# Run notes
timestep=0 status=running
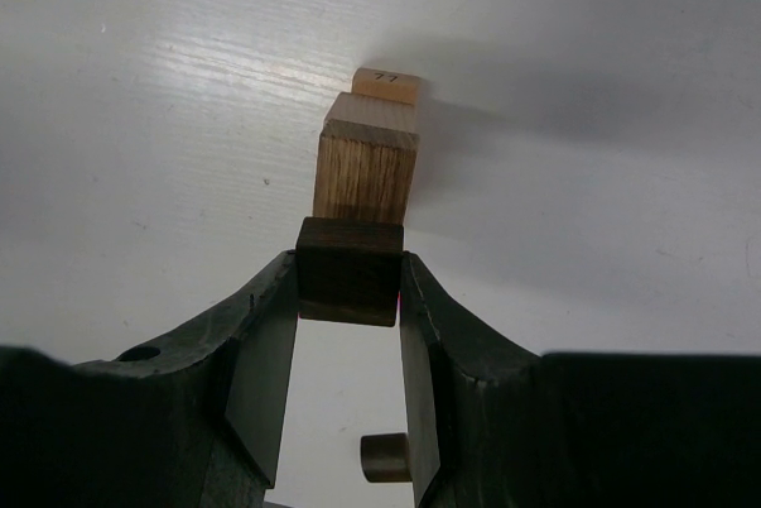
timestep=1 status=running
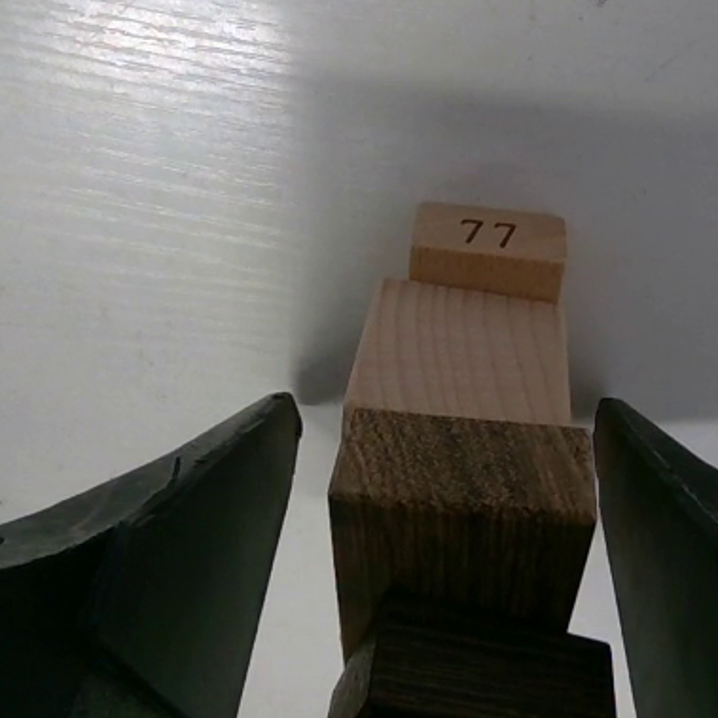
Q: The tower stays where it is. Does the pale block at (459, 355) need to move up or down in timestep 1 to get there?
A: down
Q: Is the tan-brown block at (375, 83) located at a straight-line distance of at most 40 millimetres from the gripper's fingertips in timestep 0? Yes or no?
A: no
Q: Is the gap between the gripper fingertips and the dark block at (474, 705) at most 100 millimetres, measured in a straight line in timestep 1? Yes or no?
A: yes
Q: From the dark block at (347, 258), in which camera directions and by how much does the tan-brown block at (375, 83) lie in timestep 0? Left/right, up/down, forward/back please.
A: 8 millimetres right, 59 millimetres up and 44 millimetres forward
